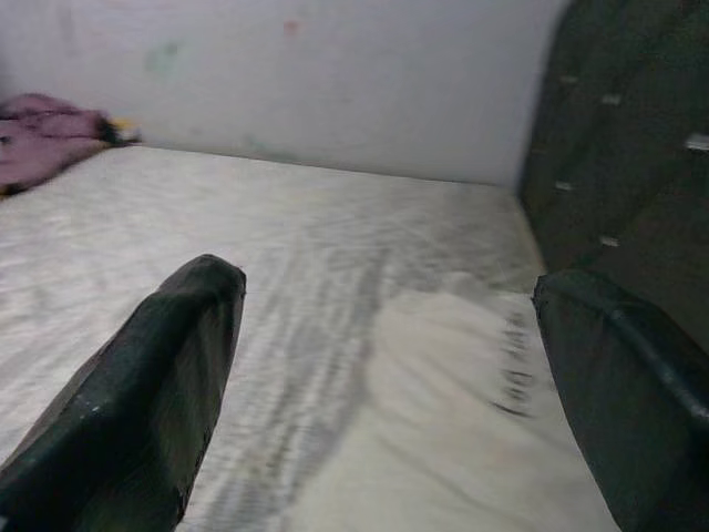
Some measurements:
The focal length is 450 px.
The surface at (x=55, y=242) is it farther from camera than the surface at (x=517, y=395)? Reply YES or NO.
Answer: YES.
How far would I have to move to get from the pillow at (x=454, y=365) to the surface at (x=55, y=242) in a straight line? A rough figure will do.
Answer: That's roughly 88 centimetres.
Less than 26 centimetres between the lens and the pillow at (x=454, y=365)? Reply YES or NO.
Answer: NO.
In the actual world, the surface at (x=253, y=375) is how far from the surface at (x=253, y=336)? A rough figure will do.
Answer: I get 9 centimetres.
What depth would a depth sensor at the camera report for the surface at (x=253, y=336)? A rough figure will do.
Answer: The camera is 71 centimetres from the surface at (x=253, y=336).
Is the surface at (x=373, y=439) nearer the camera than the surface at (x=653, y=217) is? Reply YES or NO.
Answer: YES.
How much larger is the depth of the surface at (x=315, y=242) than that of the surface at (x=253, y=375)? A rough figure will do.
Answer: Just about 35 centimetres.
